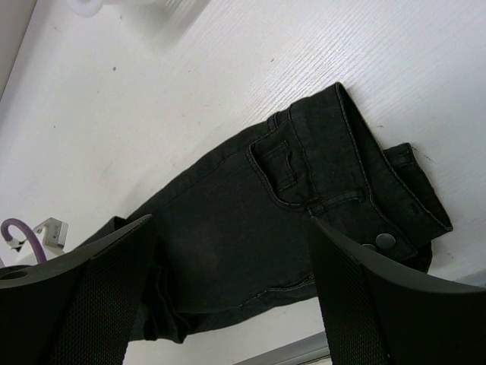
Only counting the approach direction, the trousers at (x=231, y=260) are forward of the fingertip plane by nine centimetres.
